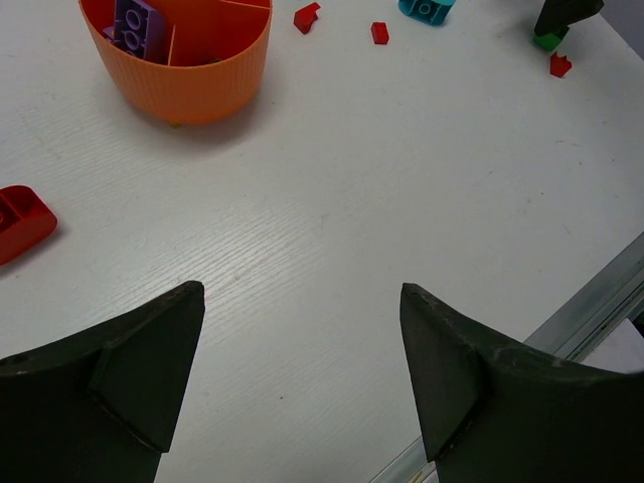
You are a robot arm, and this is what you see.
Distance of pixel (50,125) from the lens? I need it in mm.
357 mm
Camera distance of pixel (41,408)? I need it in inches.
2.5 in
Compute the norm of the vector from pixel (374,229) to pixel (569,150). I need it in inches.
11.1 in
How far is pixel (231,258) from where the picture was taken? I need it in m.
0.354 m
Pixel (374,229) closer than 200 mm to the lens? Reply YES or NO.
NO
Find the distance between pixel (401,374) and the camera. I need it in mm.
352 mm
